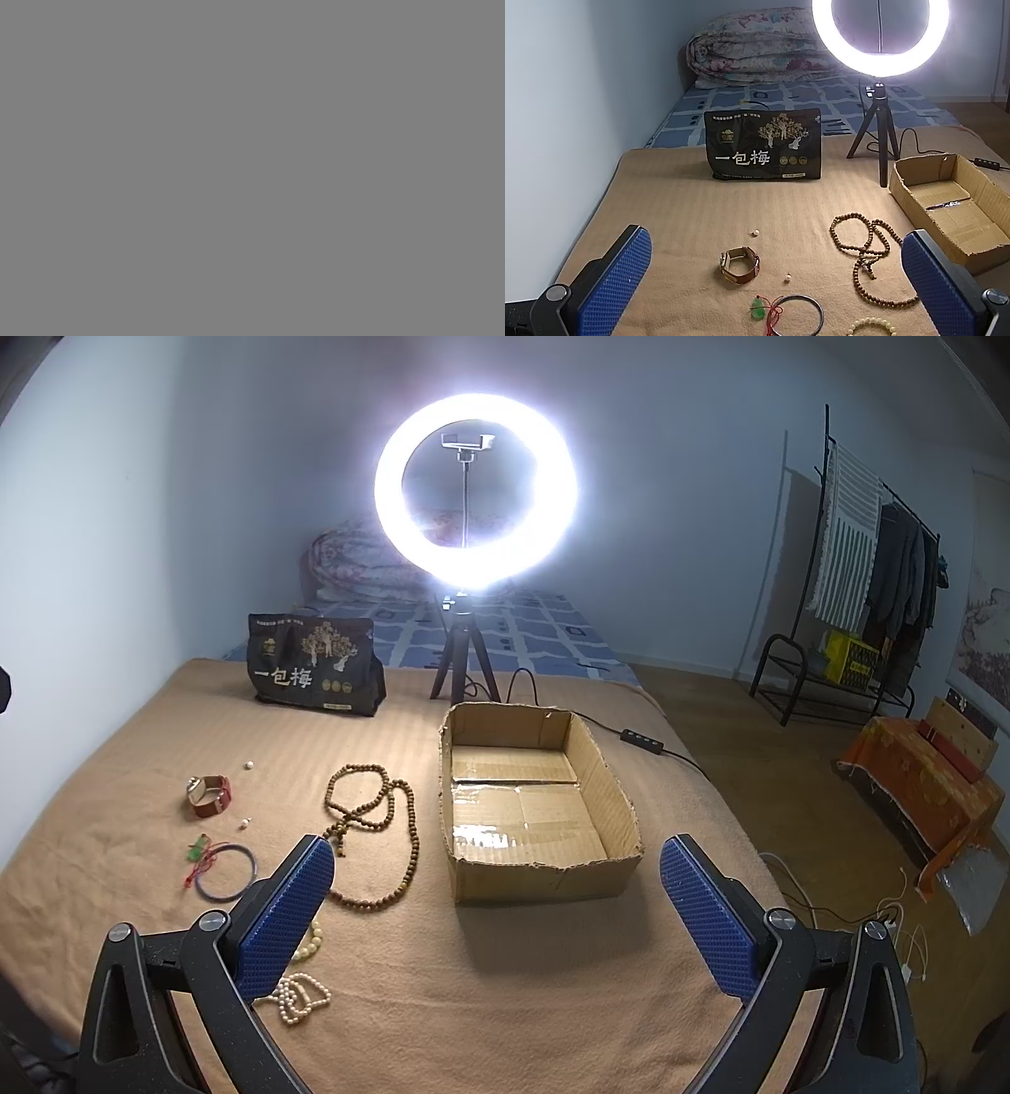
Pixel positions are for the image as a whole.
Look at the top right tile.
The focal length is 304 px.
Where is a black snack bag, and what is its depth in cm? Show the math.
Pixel: (763, 144)
Endpoints: (705, 145), (821, 144)
Size in pixels = sqrt((821 - 705)**2 + (145 - 144)**2) = 116 px
Actual size ~ 23.5 cm
Depth = focal length * actual size / size in pixels = 304 * 23.5 / 116 = 61.6 cm
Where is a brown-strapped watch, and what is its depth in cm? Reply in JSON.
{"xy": [739, 265], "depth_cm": 42.1}
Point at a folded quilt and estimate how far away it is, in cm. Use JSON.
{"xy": [758, 45], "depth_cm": 125.2}
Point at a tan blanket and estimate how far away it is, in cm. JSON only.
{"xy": [693, 208], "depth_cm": 55.0}
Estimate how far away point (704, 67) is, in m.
1.254
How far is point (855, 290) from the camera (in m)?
0.364
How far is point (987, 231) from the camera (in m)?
0.408
